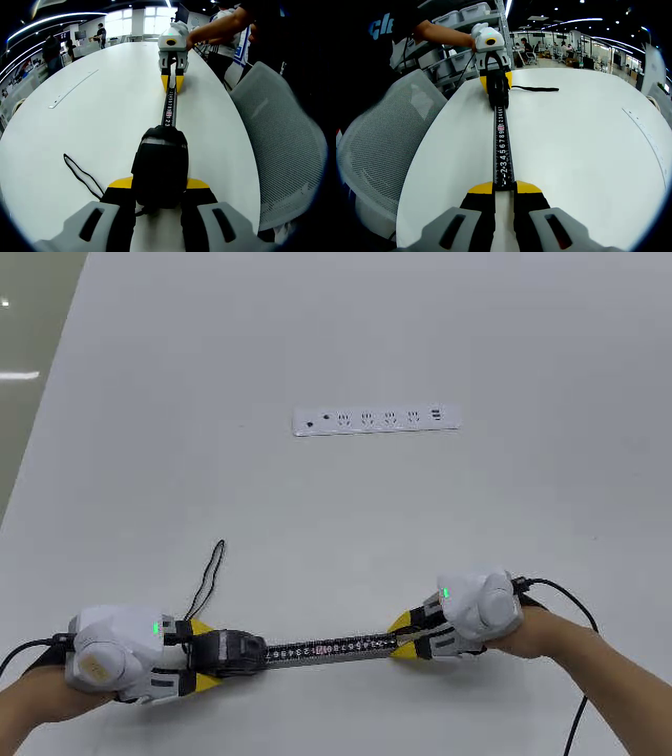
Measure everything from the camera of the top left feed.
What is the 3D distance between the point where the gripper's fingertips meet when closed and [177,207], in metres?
0.052

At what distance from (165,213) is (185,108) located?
0.724 ft

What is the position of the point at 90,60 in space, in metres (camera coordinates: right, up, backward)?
(-0.550, 0.507, -0.579)

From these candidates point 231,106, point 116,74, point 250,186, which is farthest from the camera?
point 116,74

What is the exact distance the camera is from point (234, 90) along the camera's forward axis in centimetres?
33.7

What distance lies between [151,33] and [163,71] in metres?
5.418

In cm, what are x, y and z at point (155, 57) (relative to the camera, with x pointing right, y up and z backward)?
(-5.0, 42.1, -57.4)

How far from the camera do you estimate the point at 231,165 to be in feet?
0.553

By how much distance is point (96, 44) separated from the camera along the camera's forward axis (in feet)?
4.019

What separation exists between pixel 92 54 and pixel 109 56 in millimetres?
395

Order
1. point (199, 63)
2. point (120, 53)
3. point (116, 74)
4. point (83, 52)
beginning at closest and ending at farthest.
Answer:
point (116, 74), point (199, 63), point (120, 53), point (83, 52)

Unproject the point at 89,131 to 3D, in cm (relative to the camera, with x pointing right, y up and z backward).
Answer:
(-14.8, -0.7, -18.4)

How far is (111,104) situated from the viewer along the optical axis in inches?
9.54

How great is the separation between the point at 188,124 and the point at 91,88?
1.040 feet

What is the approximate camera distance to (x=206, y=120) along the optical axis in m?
0.238

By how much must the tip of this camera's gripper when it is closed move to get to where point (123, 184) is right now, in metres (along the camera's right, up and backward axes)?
(-0.041, 0.005, 0.027)

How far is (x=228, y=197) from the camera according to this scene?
0.129 m

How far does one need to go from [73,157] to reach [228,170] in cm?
27.7

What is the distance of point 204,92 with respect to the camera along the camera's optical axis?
328mm

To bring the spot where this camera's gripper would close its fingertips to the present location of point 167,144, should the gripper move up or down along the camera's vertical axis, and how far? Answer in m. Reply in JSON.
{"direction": "up", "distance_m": 0.045}

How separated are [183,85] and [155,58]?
0.367m

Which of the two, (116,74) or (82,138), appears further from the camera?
(116,74)

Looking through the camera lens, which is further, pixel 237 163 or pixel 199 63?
pixel 199 63

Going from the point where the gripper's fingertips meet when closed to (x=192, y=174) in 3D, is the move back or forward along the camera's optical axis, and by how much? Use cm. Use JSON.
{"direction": "forward", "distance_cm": 4.0}

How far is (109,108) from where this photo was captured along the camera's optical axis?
23.4cm

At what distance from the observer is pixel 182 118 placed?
0.232 metres

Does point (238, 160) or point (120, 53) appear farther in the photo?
point (120, 53)
